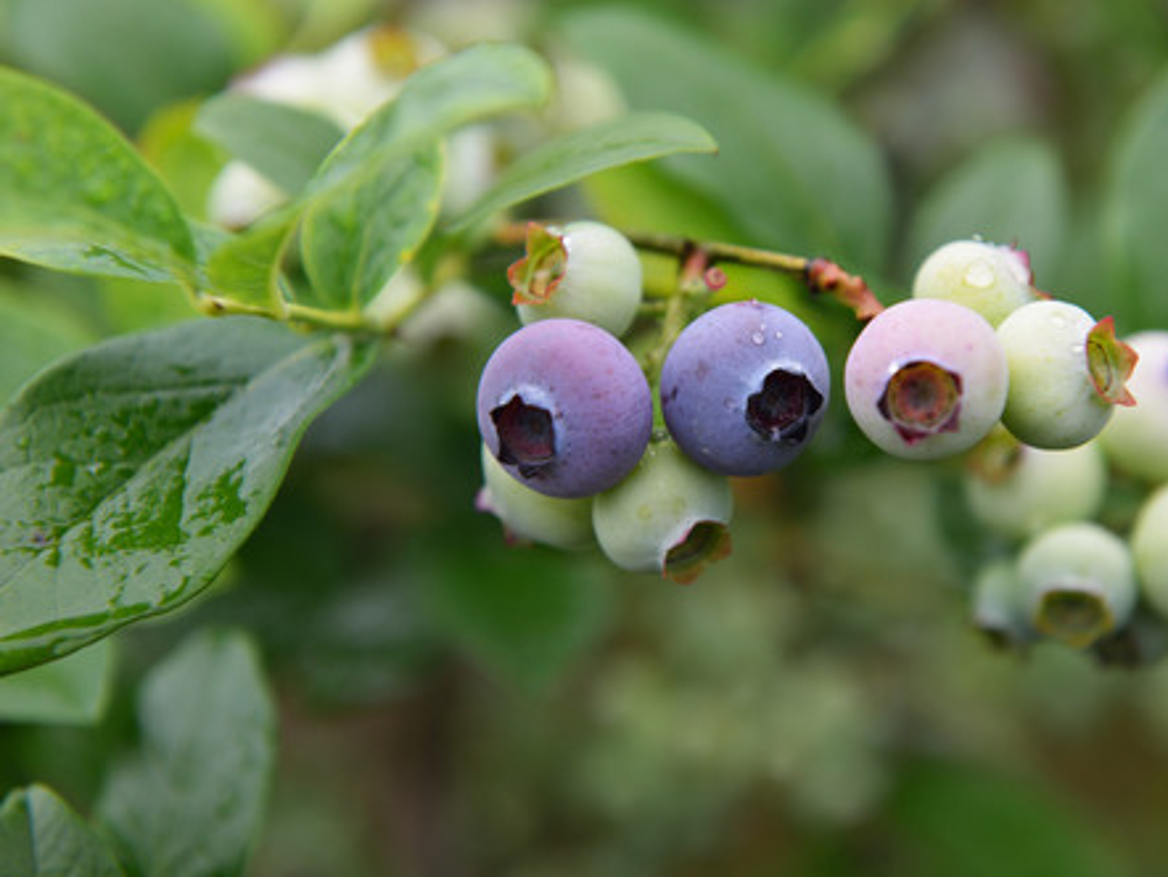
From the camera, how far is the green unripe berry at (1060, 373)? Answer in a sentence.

The green unripe berry at (1060, 373) has a depth from the camera of 0.154 m.

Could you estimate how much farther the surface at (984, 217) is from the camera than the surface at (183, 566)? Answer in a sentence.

The depth gap between the surface at (183, 566) and the farther surface at (984, 217) is 0.086 m.

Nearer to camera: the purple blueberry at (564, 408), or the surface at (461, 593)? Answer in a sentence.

Between the purple blueberry at (564, 408) and the surface at (461, 593), the one closer to the camera is the purple blueberry at (564, 408).

